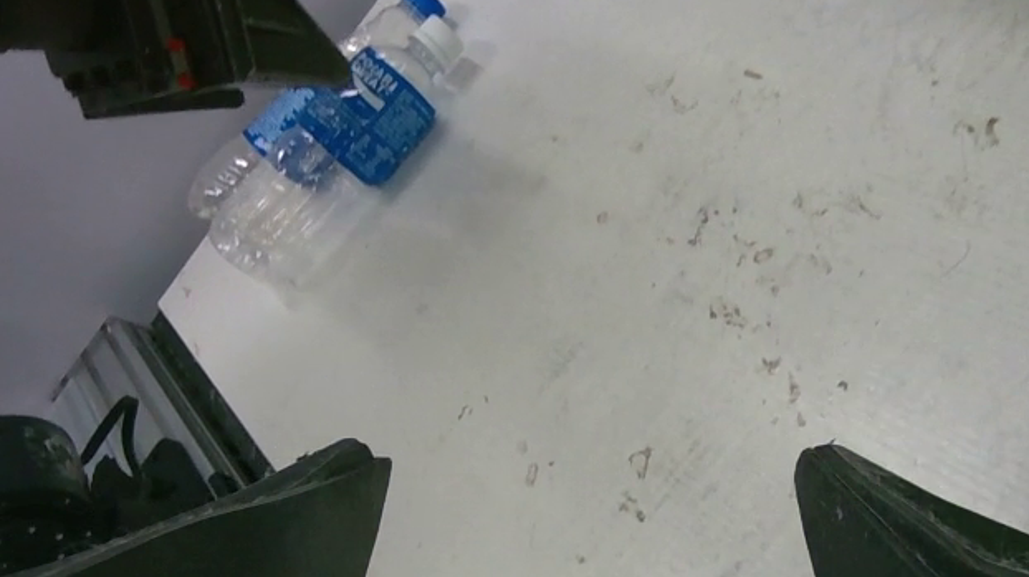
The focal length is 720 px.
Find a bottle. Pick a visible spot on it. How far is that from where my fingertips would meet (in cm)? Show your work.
Where the fingertips would meet: pixel (589, 455), depth ≈ 14.9 cm
Bottle: pixel (363, 128), depth ≈ 46.4 cm
Ahead = object depth − fingertip depth = 46.4 − 14.9 = 31.5 cm
Right of the fingertips ≈ -15.3 cm
Down from the fingertips ≈ -17.4 cm
Straight-line distance = √(ahead² + right² + down²) = √(31.5² + (-15.3)² + (-17.4)²) = 39.1 cm
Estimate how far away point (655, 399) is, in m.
0.34
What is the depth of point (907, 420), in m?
0.28
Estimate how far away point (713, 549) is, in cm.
29.7
